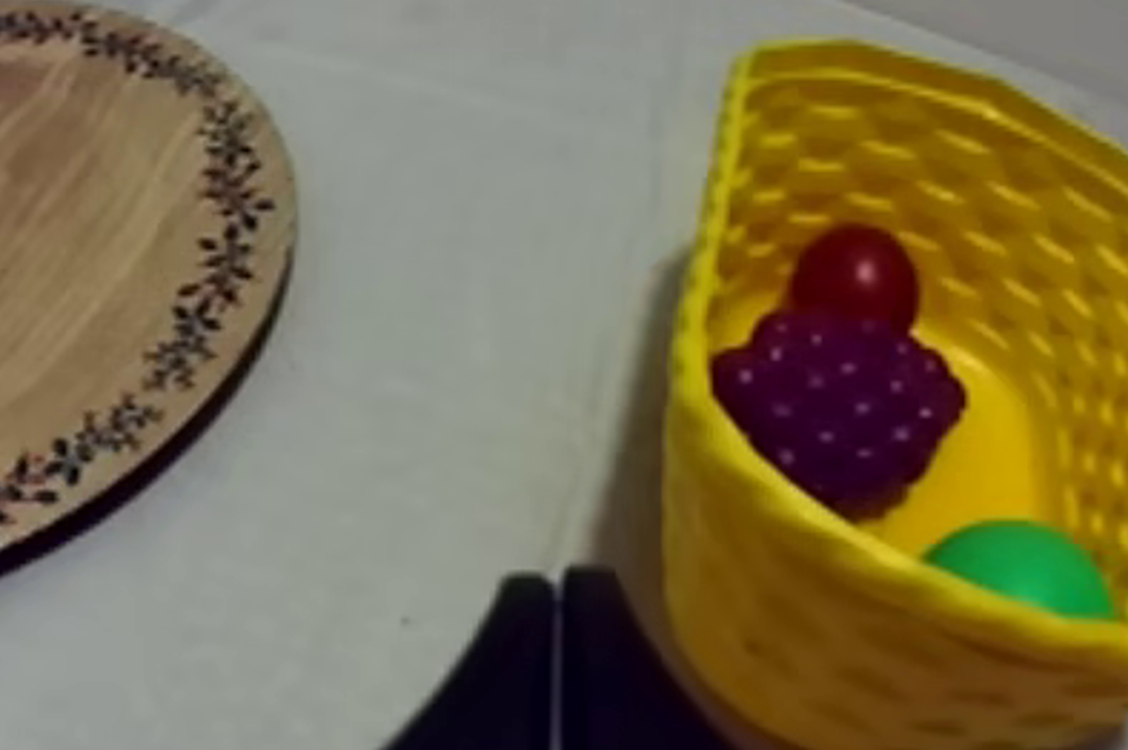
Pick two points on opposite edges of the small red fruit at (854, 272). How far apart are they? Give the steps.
Physical size ≈ 4.2 cm
Edges: (798, 261), (916, 285)
Size in pixels = sqrt((916 - 798)^2 + (285 - 261)^2) = 120 px
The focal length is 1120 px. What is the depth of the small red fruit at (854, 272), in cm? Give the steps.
Depth = focal length * physical size / size in pixels = 1120 * 4.2 / 120 = 39.2 cm
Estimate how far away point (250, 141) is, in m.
0.39
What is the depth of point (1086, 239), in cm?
37.0
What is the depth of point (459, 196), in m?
0.41
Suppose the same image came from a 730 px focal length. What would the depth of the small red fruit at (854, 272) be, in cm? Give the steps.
Depth = focal length * physical size / size in pixels = 730 * 4.2 / 120 = 25.6 cm
